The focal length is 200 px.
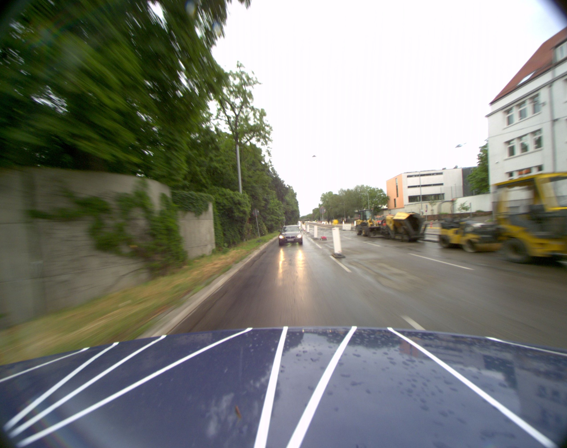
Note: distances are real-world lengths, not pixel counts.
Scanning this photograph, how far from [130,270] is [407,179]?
67970 millimetres

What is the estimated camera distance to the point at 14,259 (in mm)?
5429

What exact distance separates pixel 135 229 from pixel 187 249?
160 inches

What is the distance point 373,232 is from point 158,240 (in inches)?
655

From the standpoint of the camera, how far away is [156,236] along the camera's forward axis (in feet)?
24.9

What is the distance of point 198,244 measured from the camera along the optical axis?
1146 cm

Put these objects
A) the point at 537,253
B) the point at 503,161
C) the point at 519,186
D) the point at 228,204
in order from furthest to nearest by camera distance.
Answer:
the point at 503,161, the point at 228,204, the point at 519,186, the point at 537,253

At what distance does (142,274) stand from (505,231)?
12.3 metres

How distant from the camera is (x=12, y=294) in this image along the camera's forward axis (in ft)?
17.7

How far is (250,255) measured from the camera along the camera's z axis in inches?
401

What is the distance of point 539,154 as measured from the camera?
2104 cm

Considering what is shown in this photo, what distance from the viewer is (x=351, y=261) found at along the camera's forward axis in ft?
26.4

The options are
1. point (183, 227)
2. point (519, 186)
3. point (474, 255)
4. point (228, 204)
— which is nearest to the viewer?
point (519, 186)

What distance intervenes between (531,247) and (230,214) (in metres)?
15.4

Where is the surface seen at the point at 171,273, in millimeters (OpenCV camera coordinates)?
(-4302, 1893, 7834)

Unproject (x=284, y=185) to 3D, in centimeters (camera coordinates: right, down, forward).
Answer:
(20, -871, 4579)

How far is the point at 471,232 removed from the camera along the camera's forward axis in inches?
337

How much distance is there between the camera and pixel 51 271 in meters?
5.67

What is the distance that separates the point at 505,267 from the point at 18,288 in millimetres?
14038

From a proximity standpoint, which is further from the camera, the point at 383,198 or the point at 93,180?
the point at 383,198

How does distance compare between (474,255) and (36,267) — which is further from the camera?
(474,255)

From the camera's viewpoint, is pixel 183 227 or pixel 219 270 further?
pixel 183 227

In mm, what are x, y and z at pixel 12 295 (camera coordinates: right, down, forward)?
(-7084, 1857, 5383)
